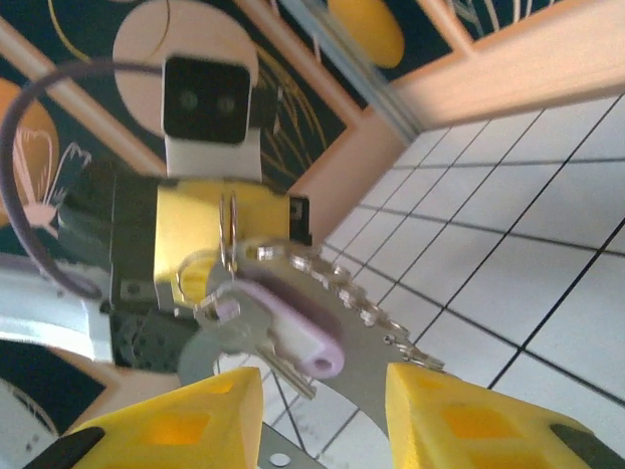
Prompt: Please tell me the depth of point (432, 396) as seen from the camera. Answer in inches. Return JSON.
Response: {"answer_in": 2.8}

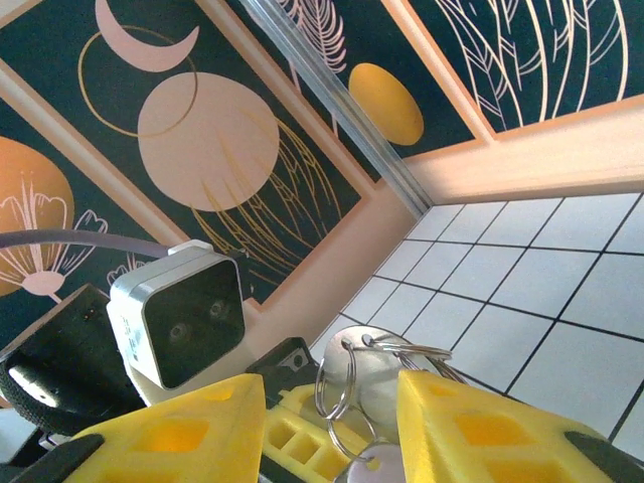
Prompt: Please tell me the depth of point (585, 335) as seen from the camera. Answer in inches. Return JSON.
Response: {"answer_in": 15.2}

